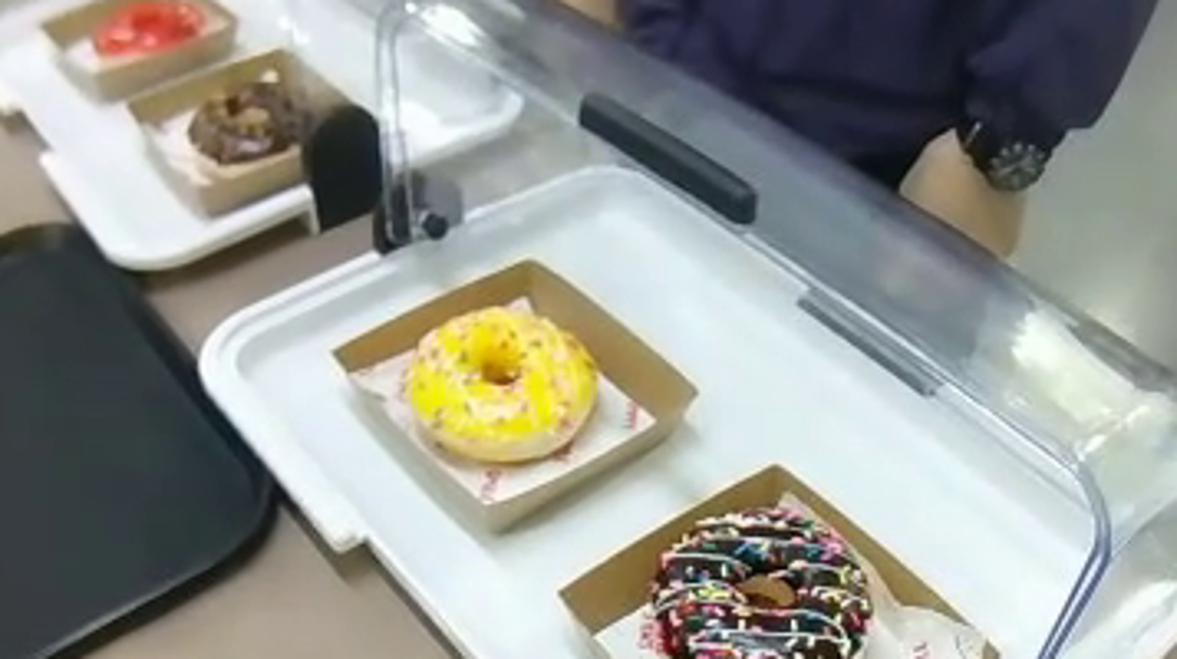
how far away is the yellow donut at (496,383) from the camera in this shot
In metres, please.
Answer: It's 0.606 m away.
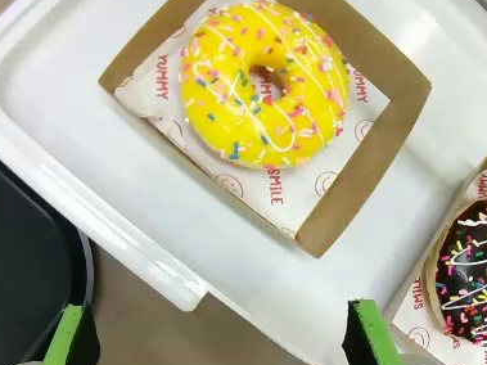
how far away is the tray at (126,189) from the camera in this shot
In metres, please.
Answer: It's 0.239 m away.
